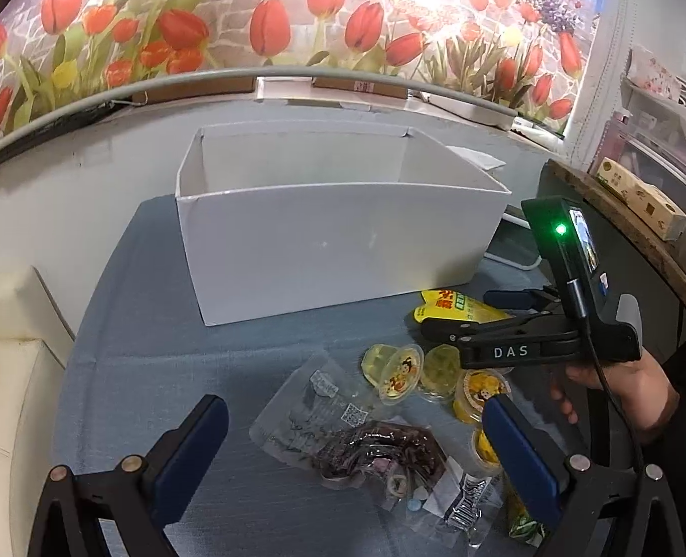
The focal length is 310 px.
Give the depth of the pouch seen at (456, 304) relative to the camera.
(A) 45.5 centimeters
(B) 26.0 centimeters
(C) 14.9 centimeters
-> B
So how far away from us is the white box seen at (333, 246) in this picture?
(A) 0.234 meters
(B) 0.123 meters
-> A
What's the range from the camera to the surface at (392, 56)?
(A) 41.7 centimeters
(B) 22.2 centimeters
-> A
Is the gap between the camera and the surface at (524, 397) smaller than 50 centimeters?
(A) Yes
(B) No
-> A
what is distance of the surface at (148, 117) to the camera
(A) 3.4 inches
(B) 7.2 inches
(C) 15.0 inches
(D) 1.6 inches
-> C
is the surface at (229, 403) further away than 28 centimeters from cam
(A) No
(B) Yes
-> A
